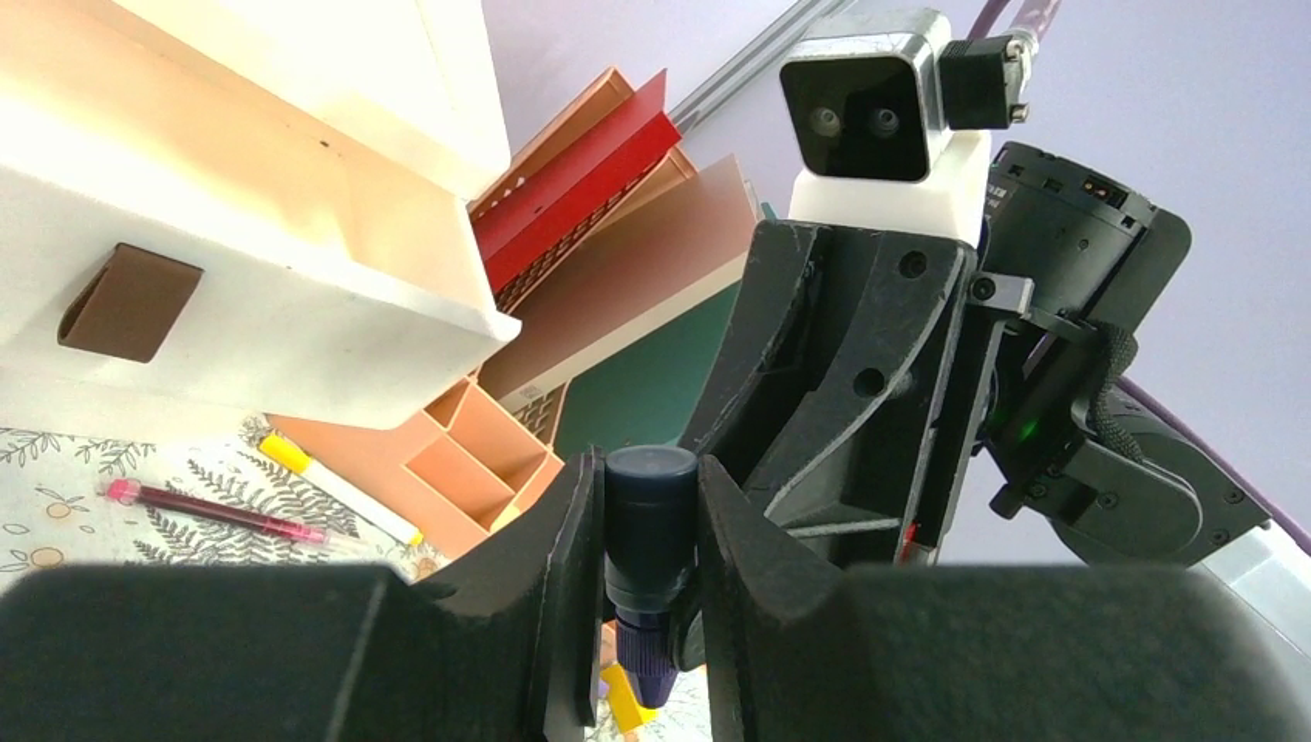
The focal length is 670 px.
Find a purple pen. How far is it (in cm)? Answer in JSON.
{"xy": [129, 493], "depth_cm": 33.4}
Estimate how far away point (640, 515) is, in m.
0.132
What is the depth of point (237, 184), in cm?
28.6
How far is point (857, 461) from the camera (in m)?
0.185
